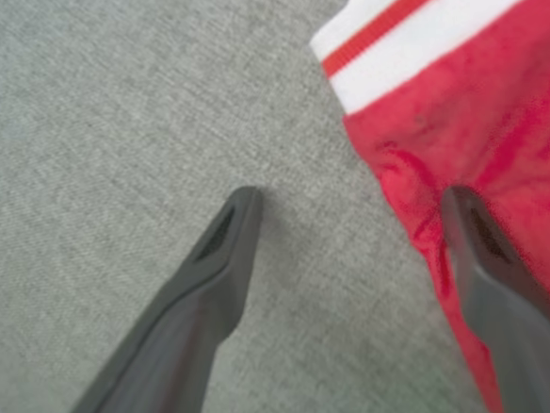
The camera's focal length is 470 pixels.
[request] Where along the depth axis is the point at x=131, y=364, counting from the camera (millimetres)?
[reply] Approx. 71 millimetres.
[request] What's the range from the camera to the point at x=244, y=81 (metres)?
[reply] Approx. 0.107 metres.
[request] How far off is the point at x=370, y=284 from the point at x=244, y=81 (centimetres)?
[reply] Approx. 5.5 centimetres.
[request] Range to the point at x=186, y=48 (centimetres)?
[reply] Approx. 11.2 centimetres.
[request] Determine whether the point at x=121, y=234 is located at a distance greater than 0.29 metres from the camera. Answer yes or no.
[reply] No.
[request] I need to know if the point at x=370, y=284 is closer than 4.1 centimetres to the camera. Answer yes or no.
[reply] No.
